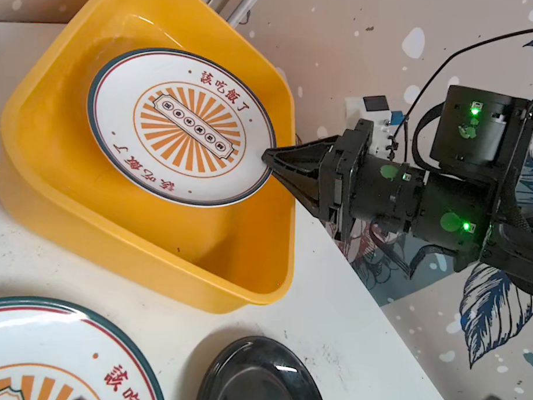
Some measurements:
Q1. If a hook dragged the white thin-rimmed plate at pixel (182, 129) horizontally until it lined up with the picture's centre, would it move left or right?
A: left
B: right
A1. B: right

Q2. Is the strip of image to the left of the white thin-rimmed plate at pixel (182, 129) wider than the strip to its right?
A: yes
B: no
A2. B: no

